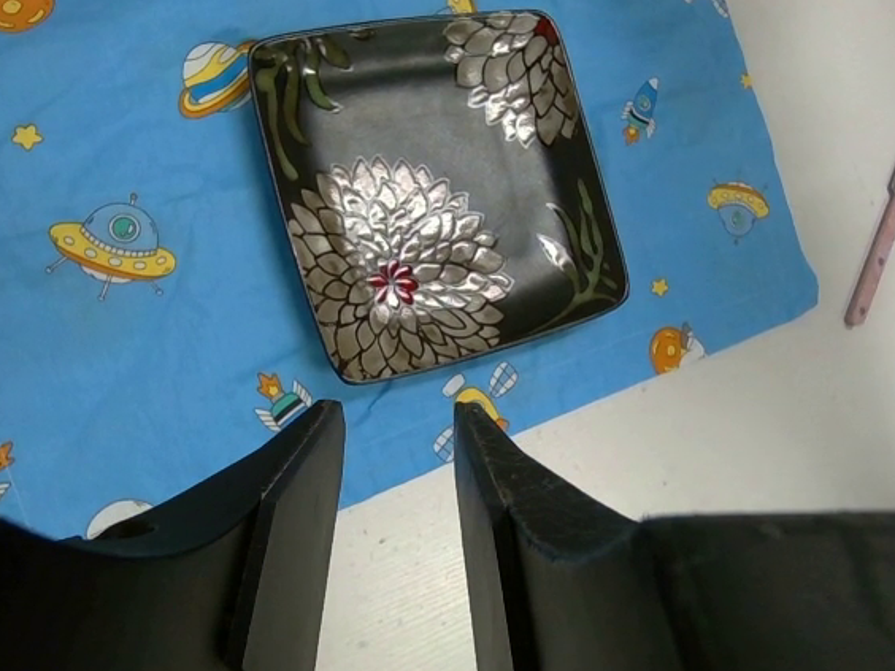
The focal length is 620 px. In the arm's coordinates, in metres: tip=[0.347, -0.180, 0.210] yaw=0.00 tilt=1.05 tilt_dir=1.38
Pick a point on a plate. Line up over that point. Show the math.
Plate: at (440, 192)
Where the gripper would land: (296, 420)
Gap right in the picture: about 0.080 m
Gap up in the picture: about 0.132 m
Picture right, in the arm's axes = (cos(yaw), sin(yaw)) = (cos(0.00), sin(0.00)) = (1.000, 0.000)
Picture up, in the arm's axes = (-sin(yaw), cos(yaw)) = (0.000, 1.000)
Move = gap right * picture right + gap up * picture up = 0.080 * (1.000, 0.000) + 0.132 * (0.000, 1.000) = (0.080, 0.132) m
Goal = tip + move = (0.347, -0.180) + (0.080, 0.132) = (0.427, -0.048) m
Length of the move = sqrt(0.080^2 + 0.132^2) = 0.154 m
Lined up to begin with (within 0.02 m)? 0.154 >= 0.02, so no
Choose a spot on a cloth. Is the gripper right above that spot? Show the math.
Cloth: at (76, 395)
Where the gripper would land: (296, 420)
Gap right in the picture: about -0.106 m
Gap up in the picture: about 0.013 m
Picture right, in the arm's axes = (cos(yaw), sin(yaw)) = (cos(0.00), sin(0.00)) = (1.000, 0.000)
Picture up, in the arm's axes = (-sin(yaw), cos(yaw)) = (0.000, 1.000)
Move = gap right * picture right + gap up * picture up = -0.106 * (1.000, 0.000) + 0.013 * (0.000, 1.000) = (-0.106, 0.013) m
Goal = tip + move = (0.347, -0.180) + (-0.106, 0.013) = (0.241, -0.167) m
Length of the move = sqrt((-0.106)^2 + 0.013^2) = 0.107 m
Lined up (within 0.02 m)? 0.107 >= 0.02, so no
